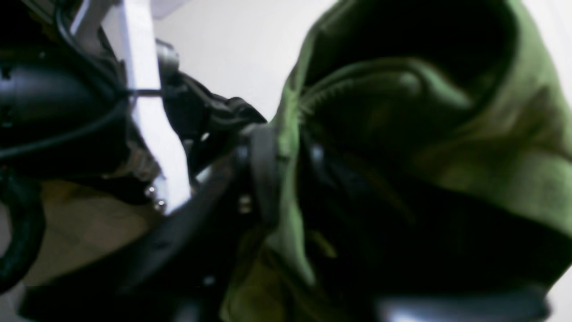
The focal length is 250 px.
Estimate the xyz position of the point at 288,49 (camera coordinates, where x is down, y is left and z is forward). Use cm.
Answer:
(-9.9, -0.1, 21.7)

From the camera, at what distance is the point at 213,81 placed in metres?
0.21

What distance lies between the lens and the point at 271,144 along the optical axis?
0.09 meters

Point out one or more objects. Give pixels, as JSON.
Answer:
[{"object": "t-shirt", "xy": [491, 147]}]

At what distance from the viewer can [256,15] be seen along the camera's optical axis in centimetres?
22.8

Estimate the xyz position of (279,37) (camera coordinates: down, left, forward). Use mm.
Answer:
(-112, 7, 220)

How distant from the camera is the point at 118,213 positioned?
108.5 cm

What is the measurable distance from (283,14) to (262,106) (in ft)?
0.30

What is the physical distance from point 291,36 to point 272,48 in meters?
0.02

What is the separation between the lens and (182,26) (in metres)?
0.23

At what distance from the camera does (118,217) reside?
1.08 m

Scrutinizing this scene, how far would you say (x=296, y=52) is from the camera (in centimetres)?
21.5

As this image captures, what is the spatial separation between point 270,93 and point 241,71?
0.03m

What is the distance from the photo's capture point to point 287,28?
0.728 ft
